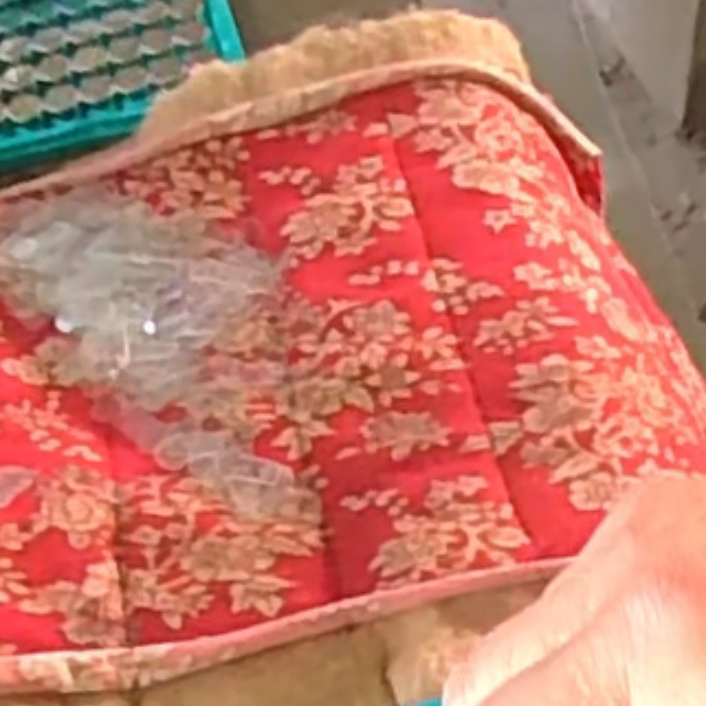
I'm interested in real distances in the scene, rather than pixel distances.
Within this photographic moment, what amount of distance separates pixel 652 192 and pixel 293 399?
3.521 feet

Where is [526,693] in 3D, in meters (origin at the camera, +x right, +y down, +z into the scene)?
(0.030, 0.059, 0.229)

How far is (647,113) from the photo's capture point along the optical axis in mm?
1489

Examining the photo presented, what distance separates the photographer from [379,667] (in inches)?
12.35

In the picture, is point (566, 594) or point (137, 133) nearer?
point (566, 594)

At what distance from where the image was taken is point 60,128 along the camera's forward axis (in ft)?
1.46

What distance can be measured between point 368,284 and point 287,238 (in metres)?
0.03

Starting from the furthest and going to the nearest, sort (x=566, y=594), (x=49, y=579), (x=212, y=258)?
1. (x=212, y=258)
2. (x=49, y=579)
3. (x=566, y=594)

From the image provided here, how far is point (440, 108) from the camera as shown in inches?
16.99

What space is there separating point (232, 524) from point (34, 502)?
0.163 feet

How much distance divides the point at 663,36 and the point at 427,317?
43.72 inches

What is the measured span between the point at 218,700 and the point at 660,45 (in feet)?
4.02

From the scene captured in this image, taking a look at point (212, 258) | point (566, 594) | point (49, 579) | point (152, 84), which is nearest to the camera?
point (566, 594)

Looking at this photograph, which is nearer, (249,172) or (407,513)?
(407,513)

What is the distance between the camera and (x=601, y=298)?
397 mm

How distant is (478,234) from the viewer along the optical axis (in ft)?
1.31

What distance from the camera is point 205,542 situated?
33.8 cm

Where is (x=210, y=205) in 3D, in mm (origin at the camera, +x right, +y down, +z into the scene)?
(-43, -44, 415)

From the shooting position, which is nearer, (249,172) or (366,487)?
(366,487)

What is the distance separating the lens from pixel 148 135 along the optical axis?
43.0 cm

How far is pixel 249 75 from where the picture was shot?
1.430 ft

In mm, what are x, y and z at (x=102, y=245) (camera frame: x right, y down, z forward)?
(-74, -31, 406)
